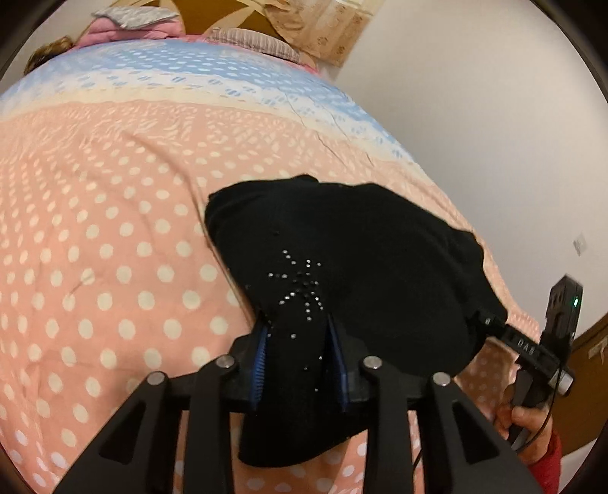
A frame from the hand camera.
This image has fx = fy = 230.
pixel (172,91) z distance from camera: 9.5 in.
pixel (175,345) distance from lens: 3.5 in.
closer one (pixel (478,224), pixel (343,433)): Pixel (343,433).
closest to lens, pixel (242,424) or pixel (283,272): Pixel (242,424).
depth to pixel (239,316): 4.4 in.
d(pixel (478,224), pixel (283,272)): 54.3 in.
